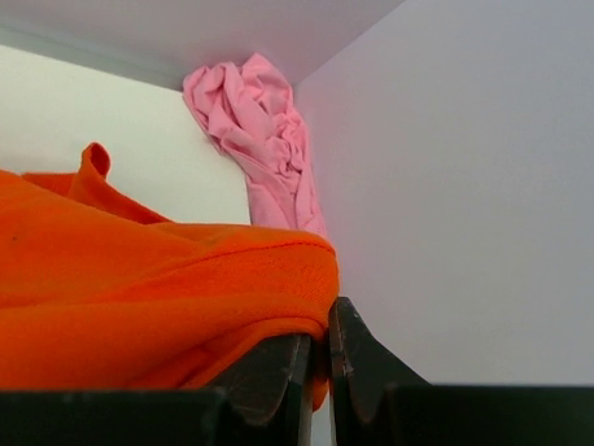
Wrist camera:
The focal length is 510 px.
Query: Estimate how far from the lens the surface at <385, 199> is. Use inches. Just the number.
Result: 20.1
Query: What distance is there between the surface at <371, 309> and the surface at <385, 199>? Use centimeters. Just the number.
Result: 11.1
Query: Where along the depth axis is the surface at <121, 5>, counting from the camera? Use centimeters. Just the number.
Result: 46.3
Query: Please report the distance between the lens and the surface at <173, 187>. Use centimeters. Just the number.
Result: 51.2
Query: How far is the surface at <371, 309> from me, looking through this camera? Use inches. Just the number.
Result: 20.1
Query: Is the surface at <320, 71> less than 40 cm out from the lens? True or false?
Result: false
